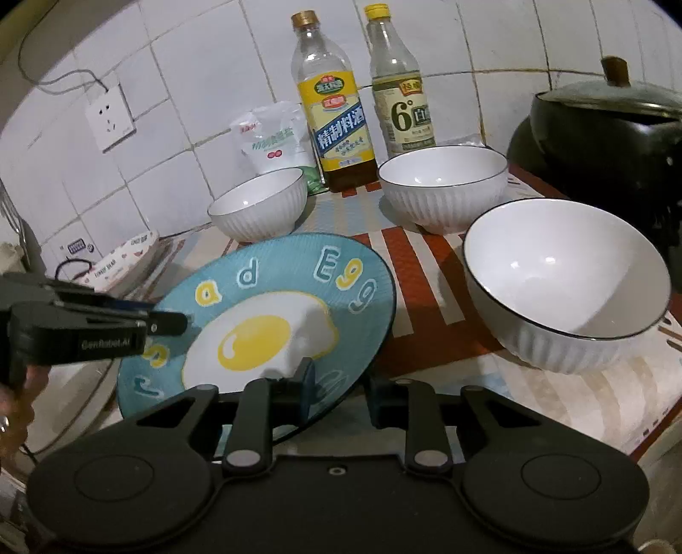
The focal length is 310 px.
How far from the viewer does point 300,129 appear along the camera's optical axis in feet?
1.30

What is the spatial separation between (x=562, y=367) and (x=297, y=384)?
0.361ft

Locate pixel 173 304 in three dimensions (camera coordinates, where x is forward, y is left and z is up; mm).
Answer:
(251, 142, -8)

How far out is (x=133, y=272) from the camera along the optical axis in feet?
1.21

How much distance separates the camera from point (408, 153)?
29.8cm

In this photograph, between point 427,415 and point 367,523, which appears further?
point 427,415

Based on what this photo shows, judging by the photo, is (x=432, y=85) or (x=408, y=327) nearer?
(x=408, y=327)

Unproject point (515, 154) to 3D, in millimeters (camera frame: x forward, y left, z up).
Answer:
(421, -294, 230)

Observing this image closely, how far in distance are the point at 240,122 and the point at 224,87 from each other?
6.5 cm

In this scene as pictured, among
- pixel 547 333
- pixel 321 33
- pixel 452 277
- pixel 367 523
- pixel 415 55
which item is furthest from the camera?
pixel 415 55

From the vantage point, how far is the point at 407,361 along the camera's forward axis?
180mm

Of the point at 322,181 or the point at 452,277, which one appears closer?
the point at 452,277

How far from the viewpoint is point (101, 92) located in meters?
0.34

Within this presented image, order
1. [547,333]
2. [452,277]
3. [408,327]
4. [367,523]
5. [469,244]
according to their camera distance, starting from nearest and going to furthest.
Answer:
[367,523], [547,333], [469,244], [408,327], [452,277]

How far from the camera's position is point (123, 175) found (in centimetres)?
44.1

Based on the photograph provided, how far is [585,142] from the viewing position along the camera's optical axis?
0.23 m

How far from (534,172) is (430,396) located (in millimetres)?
427

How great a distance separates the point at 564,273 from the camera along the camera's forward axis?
6.57 inches

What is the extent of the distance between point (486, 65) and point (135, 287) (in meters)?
0.62

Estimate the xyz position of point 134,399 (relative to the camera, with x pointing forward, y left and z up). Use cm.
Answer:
(16.0, 12.5, -6.4)

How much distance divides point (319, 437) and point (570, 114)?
15.41 inches

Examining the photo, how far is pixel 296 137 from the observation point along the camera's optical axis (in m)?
0.40

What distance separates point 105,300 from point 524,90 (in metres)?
0.62
